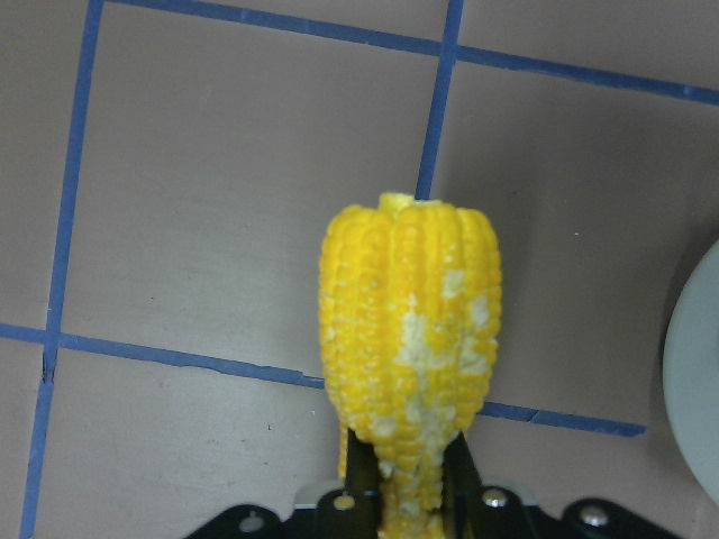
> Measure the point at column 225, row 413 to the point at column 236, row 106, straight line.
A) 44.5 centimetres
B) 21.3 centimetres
B)
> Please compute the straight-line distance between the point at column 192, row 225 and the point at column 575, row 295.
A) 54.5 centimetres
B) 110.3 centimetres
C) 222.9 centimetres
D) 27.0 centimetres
D)
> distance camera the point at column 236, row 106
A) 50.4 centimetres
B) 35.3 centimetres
B)
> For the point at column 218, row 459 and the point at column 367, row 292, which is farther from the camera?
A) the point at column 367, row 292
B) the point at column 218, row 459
B)
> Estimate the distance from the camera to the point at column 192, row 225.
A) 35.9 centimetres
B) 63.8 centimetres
A)
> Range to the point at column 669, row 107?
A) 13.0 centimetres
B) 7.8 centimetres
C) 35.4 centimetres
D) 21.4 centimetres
C)
